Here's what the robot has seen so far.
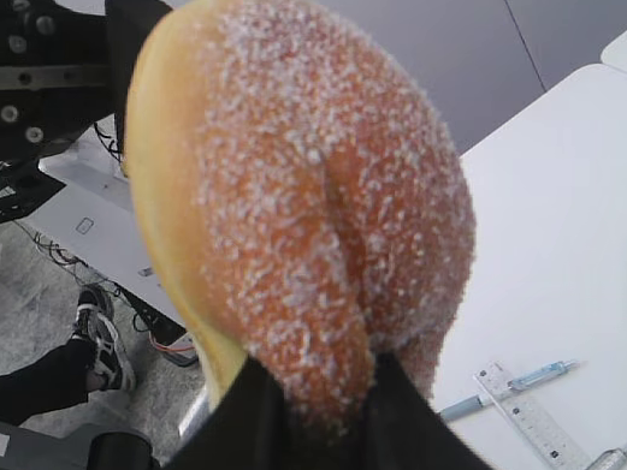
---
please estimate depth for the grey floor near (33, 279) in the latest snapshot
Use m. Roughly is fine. 3.32 m
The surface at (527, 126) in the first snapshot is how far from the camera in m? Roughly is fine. 0.79 m
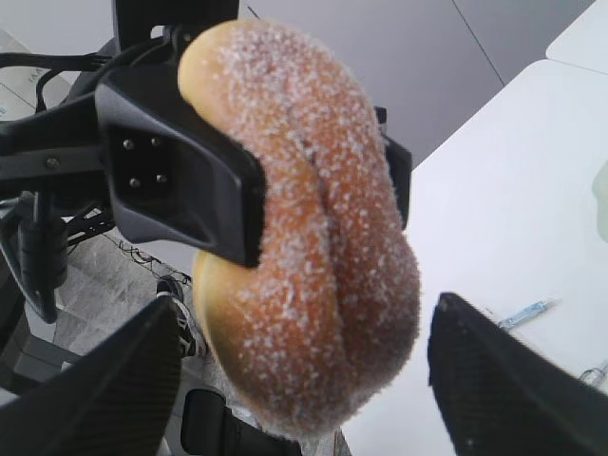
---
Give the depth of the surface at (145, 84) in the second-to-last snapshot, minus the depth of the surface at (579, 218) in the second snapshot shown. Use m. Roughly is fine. -0.46 m
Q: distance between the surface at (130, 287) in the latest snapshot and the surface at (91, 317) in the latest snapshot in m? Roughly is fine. 0.41 m
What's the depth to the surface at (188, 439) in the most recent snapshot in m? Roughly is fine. 0.53 m
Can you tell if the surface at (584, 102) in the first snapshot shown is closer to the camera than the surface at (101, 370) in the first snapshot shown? Yes
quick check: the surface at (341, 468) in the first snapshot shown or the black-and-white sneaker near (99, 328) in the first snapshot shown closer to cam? The surface at (341, 468) in the first snapshot shown
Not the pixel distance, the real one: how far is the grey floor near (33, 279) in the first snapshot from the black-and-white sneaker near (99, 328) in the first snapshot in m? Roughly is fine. 1.31 m
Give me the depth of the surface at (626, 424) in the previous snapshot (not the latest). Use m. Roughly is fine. 0.49 m
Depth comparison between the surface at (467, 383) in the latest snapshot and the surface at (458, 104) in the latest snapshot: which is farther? The surface at (458, 104) in the latest snapshot
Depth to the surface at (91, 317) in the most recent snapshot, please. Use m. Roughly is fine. 3.27 m
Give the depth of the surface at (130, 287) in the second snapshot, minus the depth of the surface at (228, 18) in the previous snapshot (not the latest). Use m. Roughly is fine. 3.04 m
